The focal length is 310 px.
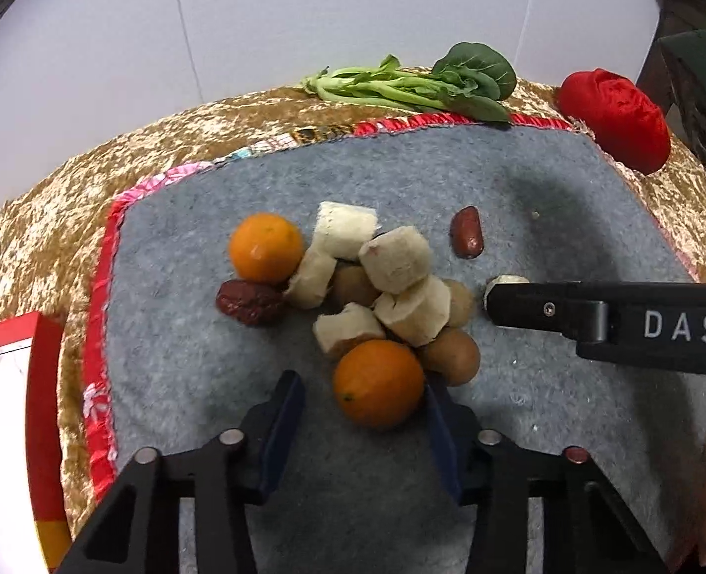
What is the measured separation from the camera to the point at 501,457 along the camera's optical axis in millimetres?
62

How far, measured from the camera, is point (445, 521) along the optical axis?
8.6 centimetres

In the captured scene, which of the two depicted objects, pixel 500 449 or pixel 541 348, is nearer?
pixel 500 449

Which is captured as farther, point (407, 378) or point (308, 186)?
point (308, 186)

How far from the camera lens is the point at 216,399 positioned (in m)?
0.109

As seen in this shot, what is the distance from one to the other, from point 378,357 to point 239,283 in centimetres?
6.5

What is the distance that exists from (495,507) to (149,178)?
0.824ft

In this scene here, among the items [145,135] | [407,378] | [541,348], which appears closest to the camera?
[407,378]

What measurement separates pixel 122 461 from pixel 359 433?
0.345ft

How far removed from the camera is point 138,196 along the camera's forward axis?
0.163 metres

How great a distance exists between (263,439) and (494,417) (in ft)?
0.301

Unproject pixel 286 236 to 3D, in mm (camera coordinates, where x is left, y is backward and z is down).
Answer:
(28, -127, -21)

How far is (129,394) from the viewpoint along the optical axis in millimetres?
103

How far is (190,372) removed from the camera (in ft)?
0.371

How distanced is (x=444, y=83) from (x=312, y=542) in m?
0.295

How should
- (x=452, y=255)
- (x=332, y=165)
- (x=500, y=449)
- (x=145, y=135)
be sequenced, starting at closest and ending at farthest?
(x=500, y=449) < (x=452, y=255) < (x=332, y=165) < (x=145, y=135)

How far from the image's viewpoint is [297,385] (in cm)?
10.5

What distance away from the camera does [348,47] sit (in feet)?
0.797

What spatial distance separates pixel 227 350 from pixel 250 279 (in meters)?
0.032

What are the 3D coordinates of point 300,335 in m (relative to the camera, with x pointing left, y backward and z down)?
(0.022, -0.127, 0.020)

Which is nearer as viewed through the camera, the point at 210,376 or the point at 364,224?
the point at 210,376

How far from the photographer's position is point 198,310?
12.7cm

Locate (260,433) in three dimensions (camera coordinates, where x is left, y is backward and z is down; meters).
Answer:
(0.027, -0.077, 0.042)
